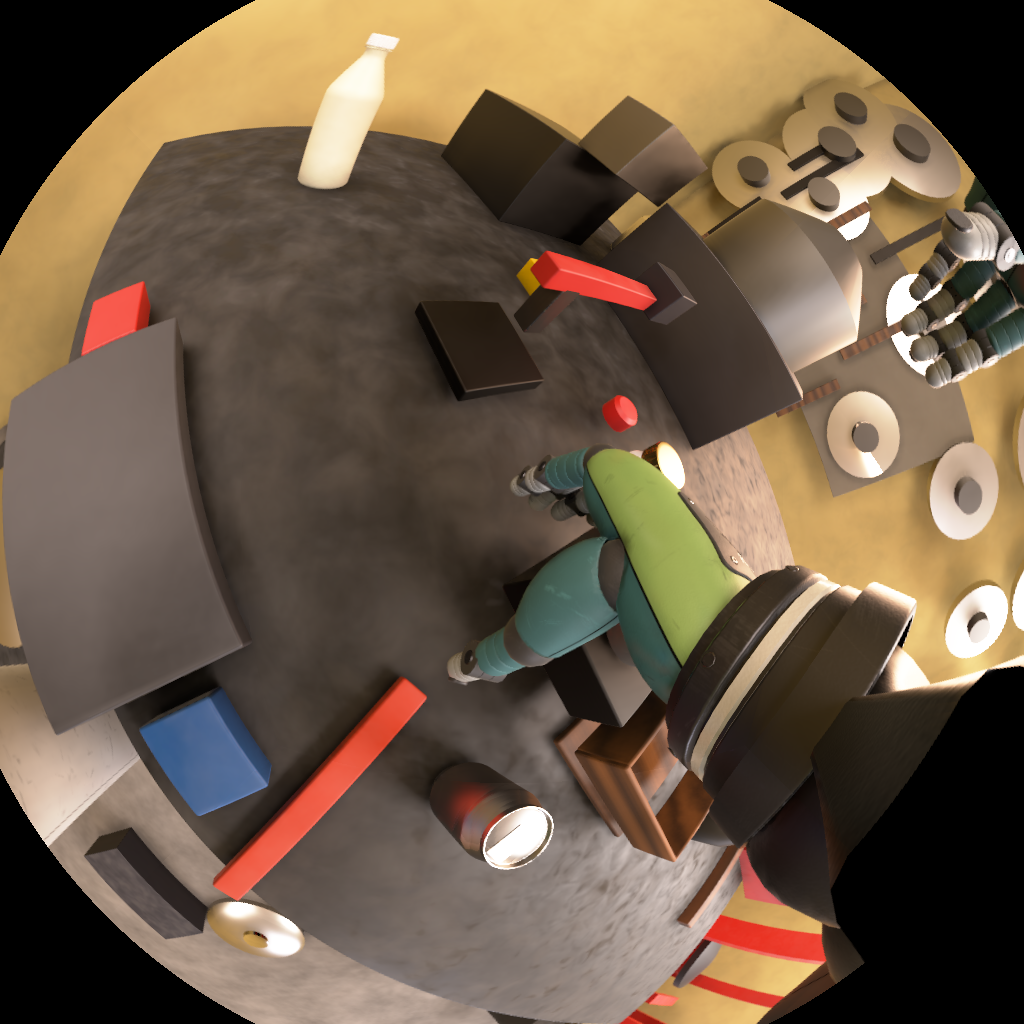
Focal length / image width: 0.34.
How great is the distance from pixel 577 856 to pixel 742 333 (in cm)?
64.7

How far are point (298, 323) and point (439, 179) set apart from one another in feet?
1.457

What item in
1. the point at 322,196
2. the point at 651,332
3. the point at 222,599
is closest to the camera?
the point at 222,599

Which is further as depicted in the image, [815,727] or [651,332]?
[651,332]

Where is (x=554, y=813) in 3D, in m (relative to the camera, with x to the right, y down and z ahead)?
(0.035, 0.248, 0.207)

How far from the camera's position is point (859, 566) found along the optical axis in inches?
46.50

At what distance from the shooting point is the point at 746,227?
294 millimetres

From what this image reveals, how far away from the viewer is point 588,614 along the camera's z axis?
9.7 cm

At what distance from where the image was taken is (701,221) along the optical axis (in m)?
1.183

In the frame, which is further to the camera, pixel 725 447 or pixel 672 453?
pixel 725 447

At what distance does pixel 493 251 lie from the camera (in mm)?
370

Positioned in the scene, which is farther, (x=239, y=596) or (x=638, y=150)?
(x=638, y=150)

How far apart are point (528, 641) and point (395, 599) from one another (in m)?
0.118

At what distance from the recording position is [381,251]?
10.63 inches

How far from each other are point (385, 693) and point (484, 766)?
0.079m

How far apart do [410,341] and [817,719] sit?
0.318 metres

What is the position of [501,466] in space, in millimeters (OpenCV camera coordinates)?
(-8, -36, 275)

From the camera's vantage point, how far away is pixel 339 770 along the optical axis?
0.140m

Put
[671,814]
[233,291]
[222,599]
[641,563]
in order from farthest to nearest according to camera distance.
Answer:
[671,814] > [233,291] > [222,599] > [641,563]

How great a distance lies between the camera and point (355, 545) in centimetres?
19.7

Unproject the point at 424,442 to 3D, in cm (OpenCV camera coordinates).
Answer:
(-6.4, -5.1, 24.3)

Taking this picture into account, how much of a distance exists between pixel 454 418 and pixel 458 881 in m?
0.367

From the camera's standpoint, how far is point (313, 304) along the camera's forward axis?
8.54 inches
